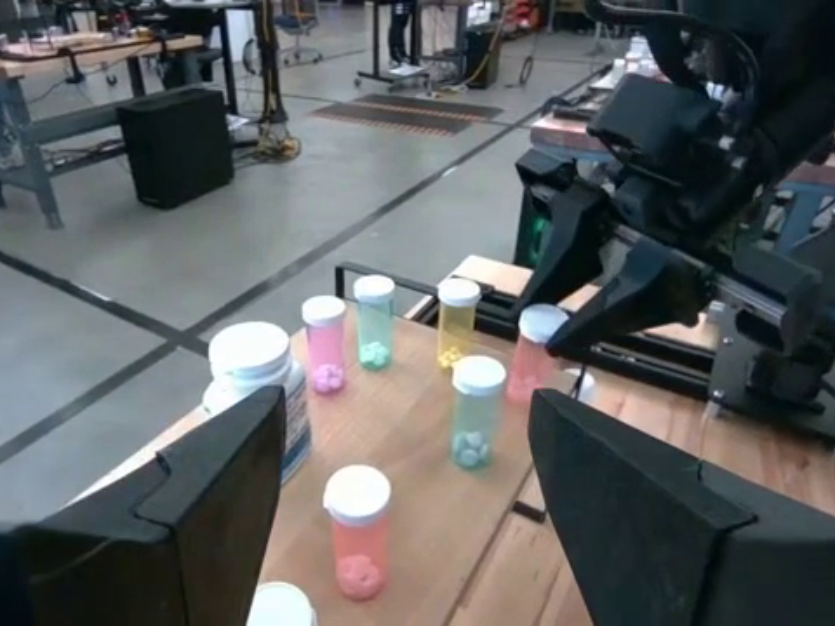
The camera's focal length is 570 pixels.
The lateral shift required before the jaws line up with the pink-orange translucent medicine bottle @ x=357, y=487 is 1.4 centimeters to the left.
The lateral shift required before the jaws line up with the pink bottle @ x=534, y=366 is 9.3 centimeters to the right.
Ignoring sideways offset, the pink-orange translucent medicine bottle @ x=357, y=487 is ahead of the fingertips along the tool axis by 9.4 centimeters.
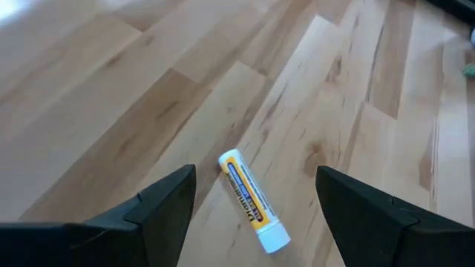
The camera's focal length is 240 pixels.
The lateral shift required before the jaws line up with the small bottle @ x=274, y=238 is 1.4 centimeters to the right.
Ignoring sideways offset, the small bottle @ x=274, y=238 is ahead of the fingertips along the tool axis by 3.2 centimeters.
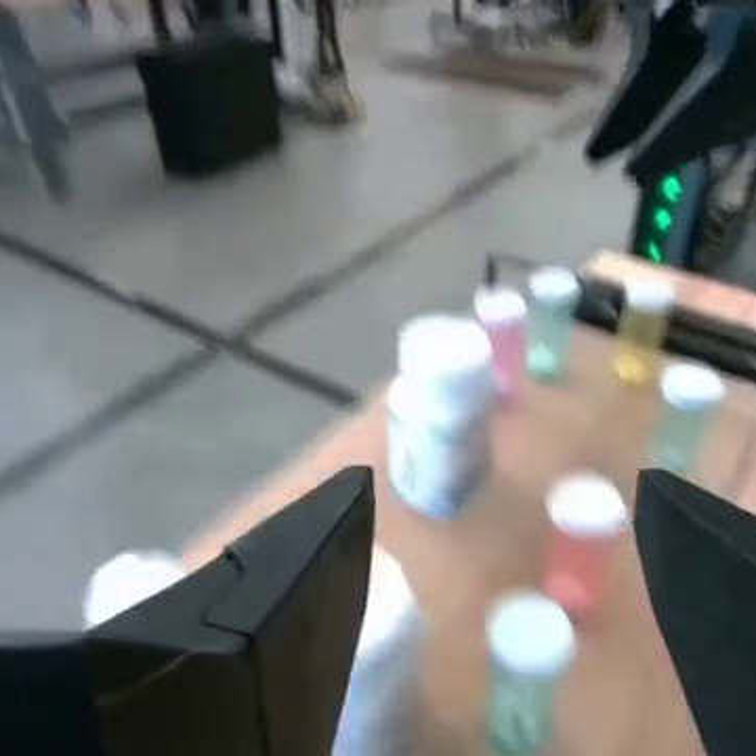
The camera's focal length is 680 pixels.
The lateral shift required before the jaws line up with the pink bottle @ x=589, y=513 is 3.8 centimeters to the right.
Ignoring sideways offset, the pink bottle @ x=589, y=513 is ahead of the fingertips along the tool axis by 12.2 centimeters.
